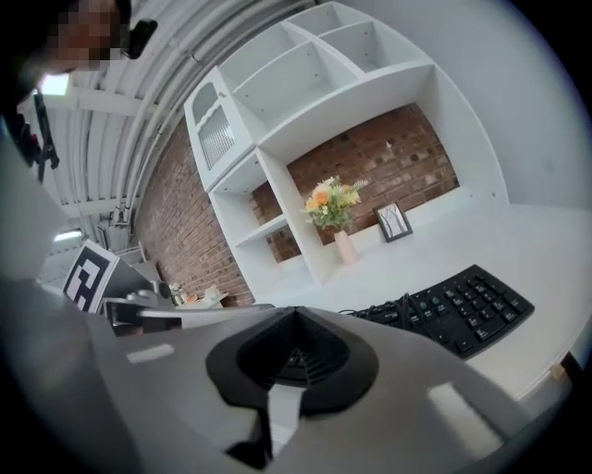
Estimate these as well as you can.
**Question:** Estimate depth: the surface at (230, 272).
**Answer:** The surface at (230, 272) is at a depth of 97.3 centimetres.

**Question:** the surface at (426, 269) vs the surface at (318, 216), which is further away
**Answer:** Out of the surface at (426, 269) and the surface at (318, 216), the one further from the camera is the surface at (318, 216).

**Question:** closest to cam between the surface at (370, 263) and the surface at (212, 211)?
**Answer:** The surface at (370, 263) and the surface at (212, 211) differ in depth, and the closer of them is the surface at (370, 263).

**Question:** How far back from the lens is the surface at (282, 208)?
**Answer:** In camera coordinates, the surface at (282, 208) has a depth of 41.1 centimetres.

**Question:** Distance of the surface at (199, 260) from the lens?
**Answer:** The surface at (199, 260) sits 110.5 centimetres from the camera.

